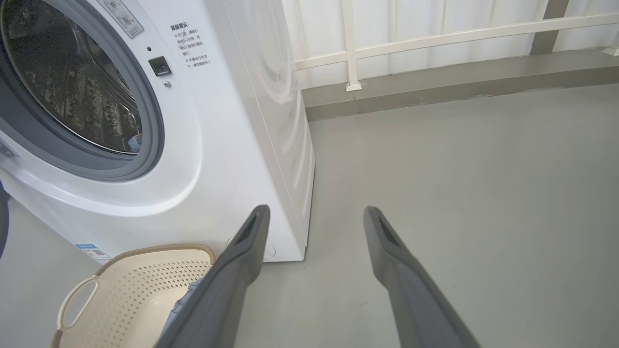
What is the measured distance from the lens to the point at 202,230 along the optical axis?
43.1 centimetres

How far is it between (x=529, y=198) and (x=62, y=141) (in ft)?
2.971

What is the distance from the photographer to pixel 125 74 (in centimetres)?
27.1

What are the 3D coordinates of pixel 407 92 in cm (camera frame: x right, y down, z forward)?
(32.3, -26.5, 78.1)

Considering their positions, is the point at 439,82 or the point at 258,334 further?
the point at 439,82

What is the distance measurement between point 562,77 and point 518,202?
56.4cm

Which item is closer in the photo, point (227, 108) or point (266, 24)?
point (227, 108)

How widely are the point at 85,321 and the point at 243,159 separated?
1.436ft

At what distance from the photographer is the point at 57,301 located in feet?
1.803

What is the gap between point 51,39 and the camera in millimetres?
390

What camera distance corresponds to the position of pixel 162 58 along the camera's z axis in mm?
253

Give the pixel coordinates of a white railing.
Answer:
(434,36)

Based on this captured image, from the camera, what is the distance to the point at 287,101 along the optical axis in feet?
1.460

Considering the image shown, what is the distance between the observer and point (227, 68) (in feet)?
0.782

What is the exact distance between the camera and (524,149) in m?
0.555

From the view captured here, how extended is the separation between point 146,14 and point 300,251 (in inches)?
15.95

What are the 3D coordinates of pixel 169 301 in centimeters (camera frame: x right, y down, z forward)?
(-30.8, 28.3, 51.2)

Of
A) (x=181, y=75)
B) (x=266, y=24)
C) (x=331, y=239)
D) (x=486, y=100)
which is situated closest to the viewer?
(x=181, y=75)
